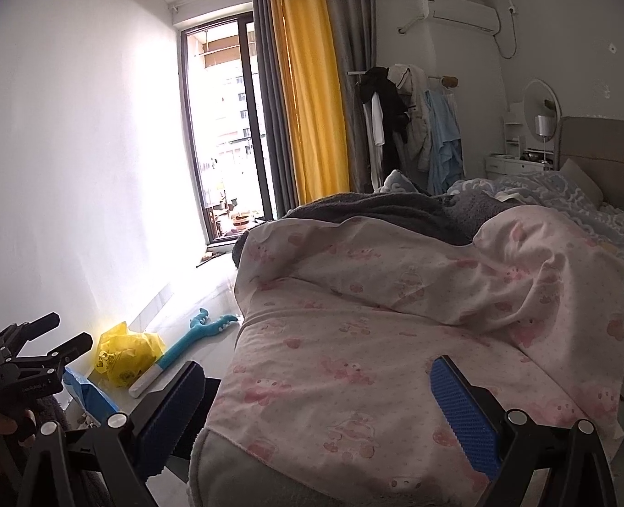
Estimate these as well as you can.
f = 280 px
Operator: whats closer to the camera point <484, 112> or point <298, 464>
Robot: point <298, 464>
Operator: Are the camera and point <450, 145> separated by more than 850 millimetres?
Robot: yes
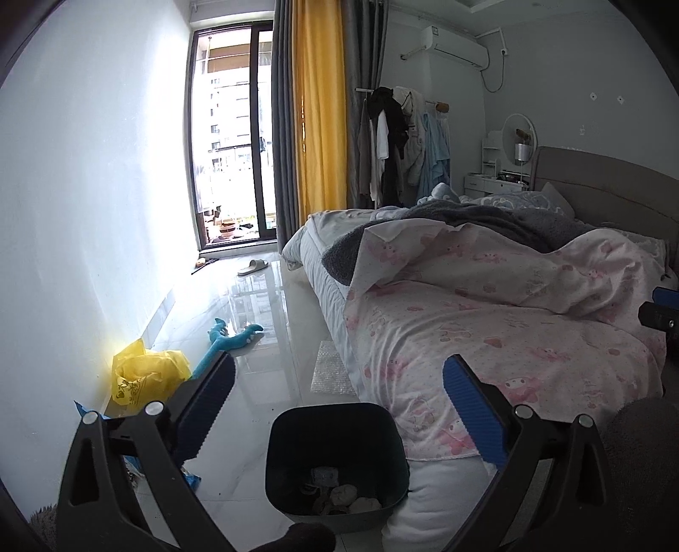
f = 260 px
Operator: whats closer to the camera point <256, 417> or point <237, 468>
Robot: point <237, 468>
Operator: Are the camera and point <420, 457> separated by more than 100 millimetres?
Robot: yes
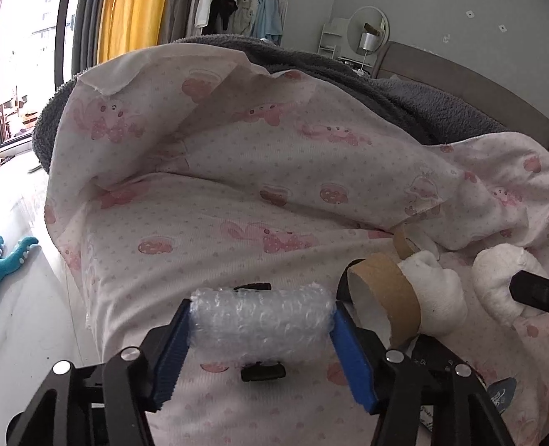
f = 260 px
Operator: Are the camera and point <275, 293> separated by more than 80 millimetres?
Robot: yes
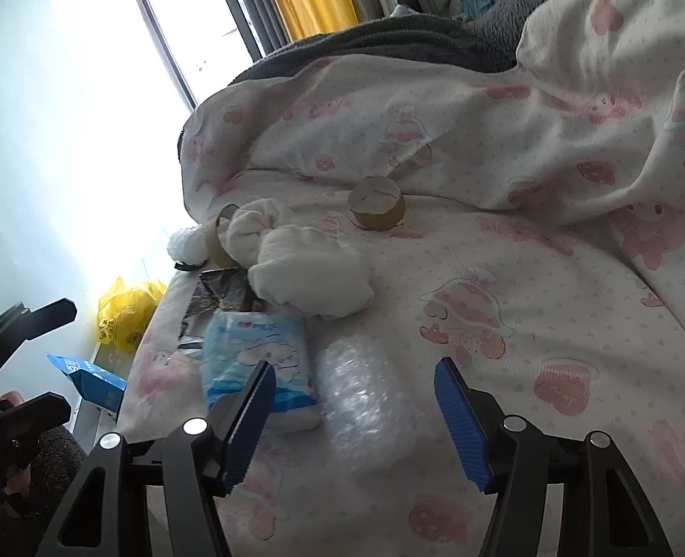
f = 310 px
Operator: Are the camera and point <236, 382> separated by more than 260 millimetres?
Robot: no
